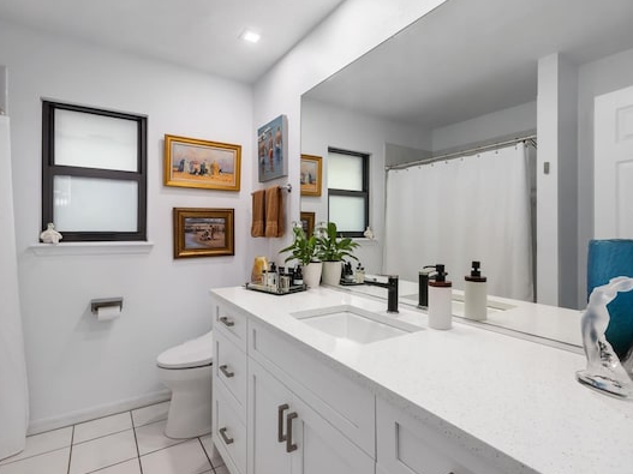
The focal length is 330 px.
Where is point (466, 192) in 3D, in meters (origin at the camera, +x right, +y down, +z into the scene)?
(0.57, -0.17, 1.27)

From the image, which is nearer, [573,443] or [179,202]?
[573,443]

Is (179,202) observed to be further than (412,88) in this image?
Yes

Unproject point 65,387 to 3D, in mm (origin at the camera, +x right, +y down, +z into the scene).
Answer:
(-1557, 929, 2061)

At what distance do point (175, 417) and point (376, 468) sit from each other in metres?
1.65

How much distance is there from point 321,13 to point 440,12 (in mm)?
805

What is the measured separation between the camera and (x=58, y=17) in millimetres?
1841

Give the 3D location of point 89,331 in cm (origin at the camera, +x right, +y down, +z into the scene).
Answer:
(-146, 61, 213)

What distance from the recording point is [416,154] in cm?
145

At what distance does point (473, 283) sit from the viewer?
3.81 feet

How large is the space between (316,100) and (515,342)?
1.59 meters

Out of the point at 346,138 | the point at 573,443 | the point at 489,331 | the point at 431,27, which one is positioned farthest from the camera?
the point at 346,138

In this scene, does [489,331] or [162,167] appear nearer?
[489,331]

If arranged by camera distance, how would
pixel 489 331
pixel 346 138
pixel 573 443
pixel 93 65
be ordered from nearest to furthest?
pixel 573 443
pixel 489 331
pixel 346 138
pixel 93 65

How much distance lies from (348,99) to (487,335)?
4.29 ft

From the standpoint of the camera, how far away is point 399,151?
1.52 m

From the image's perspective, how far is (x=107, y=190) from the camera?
2.23 m

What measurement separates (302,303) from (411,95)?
3.43 feet

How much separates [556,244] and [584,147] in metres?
0.28

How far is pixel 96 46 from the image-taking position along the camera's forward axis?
2112 mm

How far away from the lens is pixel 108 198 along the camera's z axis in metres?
2.23

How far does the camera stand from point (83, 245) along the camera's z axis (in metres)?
2.08

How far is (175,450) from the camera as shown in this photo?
6.08ft
